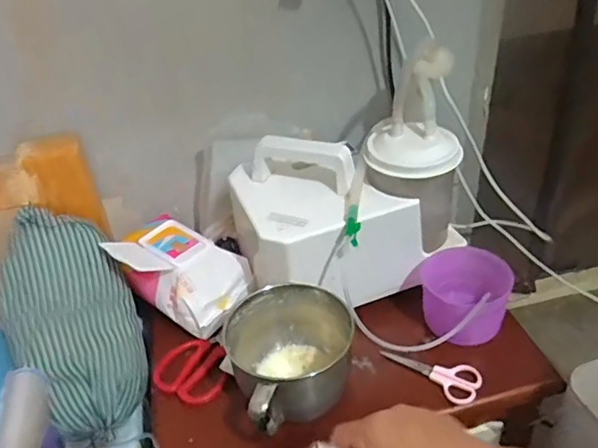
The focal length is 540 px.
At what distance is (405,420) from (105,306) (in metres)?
0.450

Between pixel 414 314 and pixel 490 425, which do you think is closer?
pixel 490 425

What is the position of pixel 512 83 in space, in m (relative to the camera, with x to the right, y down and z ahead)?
(0.398, -0.263, 1.009)

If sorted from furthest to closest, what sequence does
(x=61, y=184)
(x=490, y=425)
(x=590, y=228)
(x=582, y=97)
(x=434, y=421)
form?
(x=590, y=228) > (x=582, y=97) > (x=61, y=184) > (x=490, y=425) > (x=434, y=421)

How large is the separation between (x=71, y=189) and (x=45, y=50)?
207 millimetres

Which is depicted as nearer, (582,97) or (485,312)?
(485,312)

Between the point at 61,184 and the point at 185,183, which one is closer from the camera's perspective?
the point at 61,184

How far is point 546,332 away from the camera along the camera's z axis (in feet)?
3.939

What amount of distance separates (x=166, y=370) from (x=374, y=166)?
1.160 feet

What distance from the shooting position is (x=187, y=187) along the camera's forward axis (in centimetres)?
83.2

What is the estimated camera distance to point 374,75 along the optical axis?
764 mm

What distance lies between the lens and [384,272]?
705 millimetres

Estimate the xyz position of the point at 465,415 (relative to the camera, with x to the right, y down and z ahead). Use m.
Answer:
(0.184, 0.212, 0.600)

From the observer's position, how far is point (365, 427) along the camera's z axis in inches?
15.03

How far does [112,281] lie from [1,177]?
0.201 metres

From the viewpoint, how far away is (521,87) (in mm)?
1004

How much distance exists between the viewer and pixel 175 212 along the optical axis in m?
0.832

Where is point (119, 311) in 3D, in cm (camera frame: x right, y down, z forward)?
(-22.9, 11.1, 69.3)

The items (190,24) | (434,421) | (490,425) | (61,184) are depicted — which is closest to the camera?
(434,421)

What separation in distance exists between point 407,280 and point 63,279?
435 mm

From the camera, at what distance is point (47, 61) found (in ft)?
2.511

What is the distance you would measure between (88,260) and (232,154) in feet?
0.777

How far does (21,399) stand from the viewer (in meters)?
0.452
